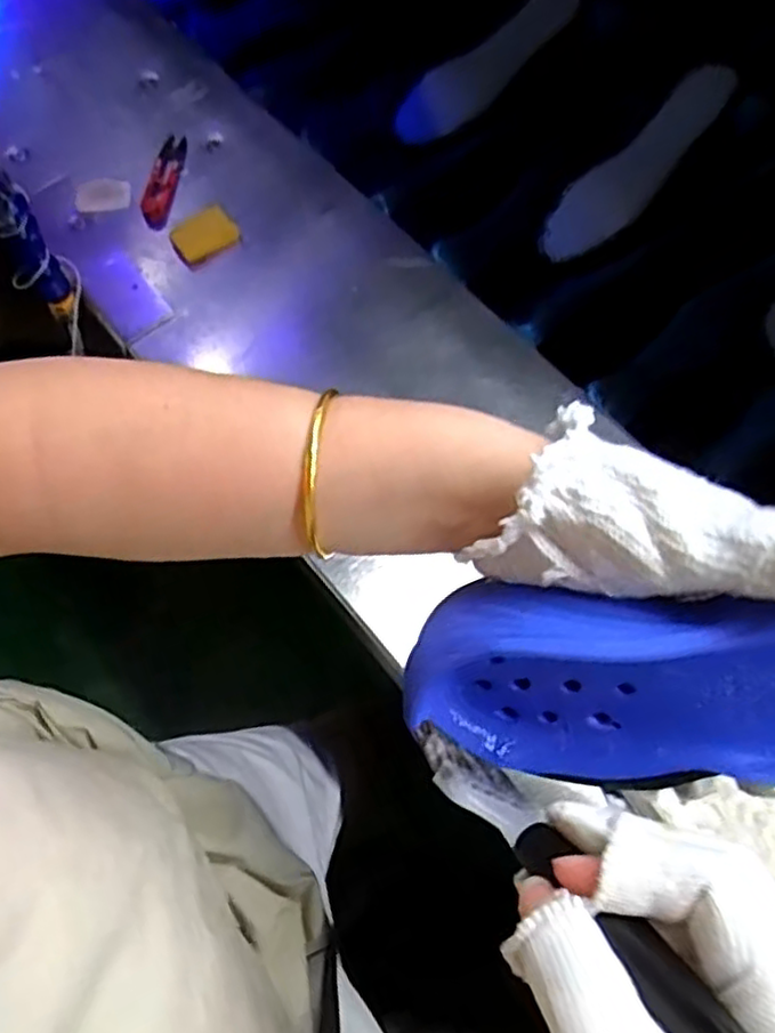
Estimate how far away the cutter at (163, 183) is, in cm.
66.6
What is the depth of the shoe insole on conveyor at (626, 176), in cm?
65.9
